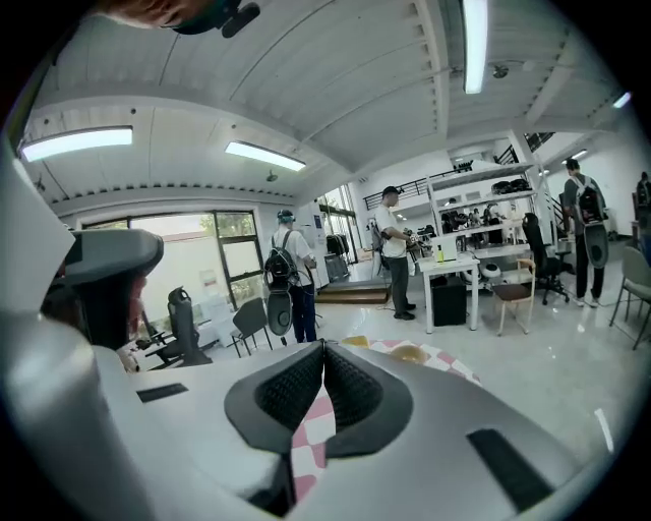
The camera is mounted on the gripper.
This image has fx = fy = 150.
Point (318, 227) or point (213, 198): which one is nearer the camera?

Point (213, 198)

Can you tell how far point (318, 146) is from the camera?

~2.13 metres

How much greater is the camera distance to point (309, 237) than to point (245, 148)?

~3.05 metres

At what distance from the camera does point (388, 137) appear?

~2.20 metres

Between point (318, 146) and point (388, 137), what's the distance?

~1.27 metres

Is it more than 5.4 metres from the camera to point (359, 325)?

No

